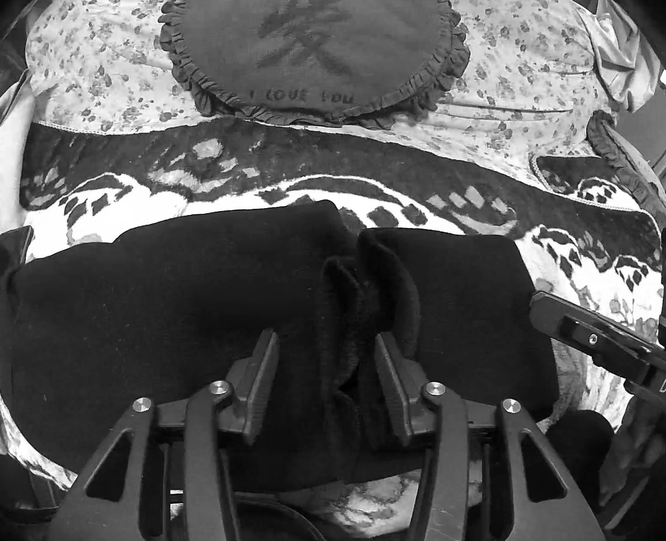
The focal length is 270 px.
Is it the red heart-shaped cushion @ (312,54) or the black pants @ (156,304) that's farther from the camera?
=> the red heart-shaped cushion
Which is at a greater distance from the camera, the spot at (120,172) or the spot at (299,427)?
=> the spot at (120,172)
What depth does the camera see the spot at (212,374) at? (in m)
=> approx. 0.102 m
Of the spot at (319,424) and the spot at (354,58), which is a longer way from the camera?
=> the spot at (354,58)
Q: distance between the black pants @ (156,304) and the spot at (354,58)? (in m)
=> approx. 0.323 m
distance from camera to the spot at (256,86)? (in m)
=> approx. 0.260 m
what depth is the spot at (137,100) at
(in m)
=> approx. 0.284 m
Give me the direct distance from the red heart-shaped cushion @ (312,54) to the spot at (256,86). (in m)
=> approx. 0.079 m
